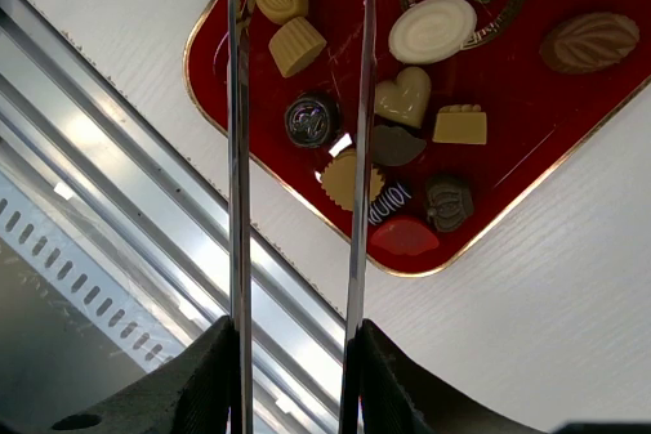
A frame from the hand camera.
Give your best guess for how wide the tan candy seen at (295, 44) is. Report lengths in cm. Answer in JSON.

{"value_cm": 2.3}

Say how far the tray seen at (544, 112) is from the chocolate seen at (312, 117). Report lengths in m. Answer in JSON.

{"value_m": 0.108}

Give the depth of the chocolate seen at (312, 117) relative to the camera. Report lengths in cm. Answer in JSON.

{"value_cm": 24.3}

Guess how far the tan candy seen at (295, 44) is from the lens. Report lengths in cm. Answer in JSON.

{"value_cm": 22.9}

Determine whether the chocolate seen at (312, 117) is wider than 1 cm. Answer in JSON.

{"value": true}

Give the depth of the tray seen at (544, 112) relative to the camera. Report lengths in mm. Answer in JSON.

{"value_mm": 233}

